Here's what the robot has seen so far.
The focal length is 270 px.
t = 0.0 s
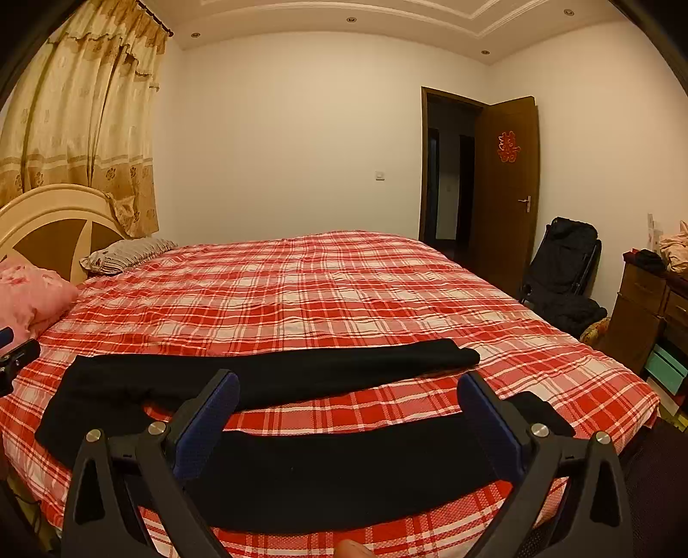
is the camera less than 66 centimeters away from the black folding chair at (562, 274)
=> No
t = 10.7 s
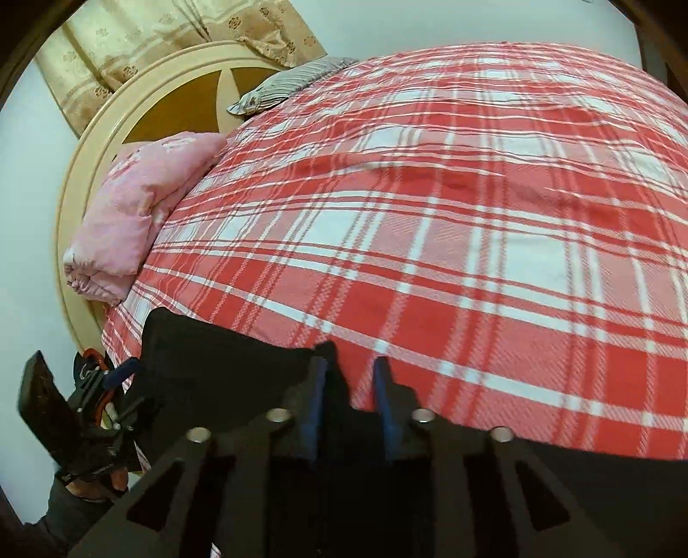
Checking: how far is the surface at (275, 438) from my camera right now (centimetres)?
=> It's about 7 centimeters away.
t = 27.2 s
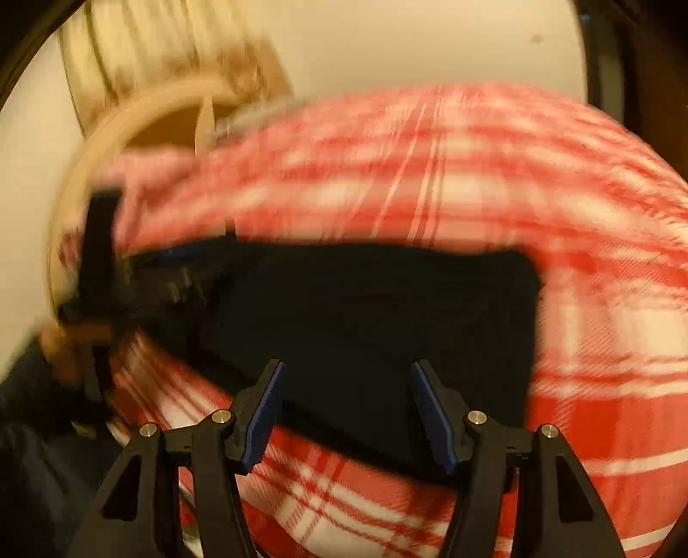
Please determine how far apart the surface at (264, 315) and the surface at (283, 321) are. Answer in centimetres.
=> Around 2 centimeters.
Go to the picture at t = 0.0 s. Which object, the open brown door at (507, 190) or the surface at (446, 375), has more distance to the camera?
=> Farther: the open brown door at (507, 190)
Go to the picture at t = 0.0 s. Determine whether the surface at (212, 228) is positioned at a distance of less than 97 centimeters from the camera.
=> No
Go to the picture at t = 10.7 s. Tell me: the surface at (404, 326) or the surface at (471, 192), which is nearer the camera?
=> Should be the surface at (404, 326).
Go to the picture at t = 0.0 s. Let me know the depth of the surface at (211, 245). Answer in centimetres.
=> That's 147 centimeters.
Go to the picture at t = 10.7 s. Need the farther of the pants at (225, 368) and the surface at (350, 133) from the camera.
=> The surface at (350, 133).
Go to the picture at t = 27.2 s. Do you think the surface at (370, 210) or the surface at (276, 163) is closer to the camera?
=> The closer one is the surface at (370, 210).
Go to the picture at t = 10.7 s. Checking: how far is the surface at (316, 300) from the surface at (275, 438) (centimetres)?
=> About 12 centimeters, straight-line.
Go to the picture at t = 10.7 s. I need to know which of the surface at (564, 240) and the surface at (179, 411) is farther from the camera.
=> Probably the surface at (179, 411).
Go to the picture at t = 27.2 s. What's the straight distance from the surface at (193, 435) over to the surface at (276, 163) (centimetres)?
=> About 58 centimeters.
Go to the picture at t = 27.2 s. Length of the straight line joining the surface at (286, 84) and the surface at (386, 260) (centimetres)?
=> approx 208 centimeters
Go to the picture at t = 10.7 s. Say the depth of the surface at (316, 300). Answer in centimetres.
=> Roughly 18 centimeters from the viewpoint.
